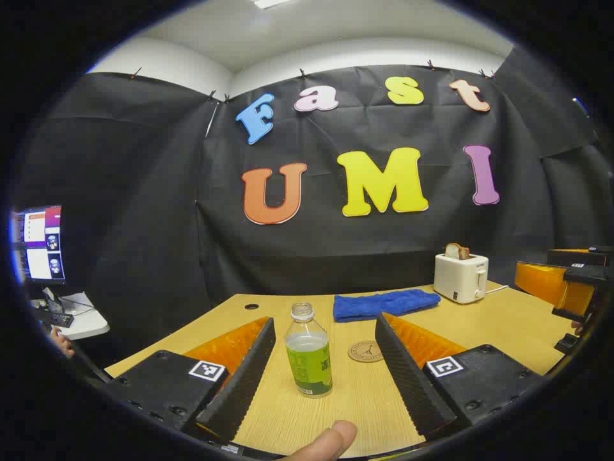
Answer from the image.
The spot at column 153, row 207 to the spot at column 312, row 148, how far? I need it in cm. Around 71.9 cm
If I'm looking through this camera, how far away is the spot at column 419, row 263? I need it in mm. Around 659 mm
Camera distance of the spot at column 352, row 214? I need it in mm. Around 709 mm
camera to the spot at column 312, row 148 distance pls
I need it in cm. Around 77.9 cm
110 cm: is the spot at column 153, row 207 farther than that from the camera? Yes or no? No
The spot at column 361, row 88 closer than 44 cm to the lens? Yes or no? No
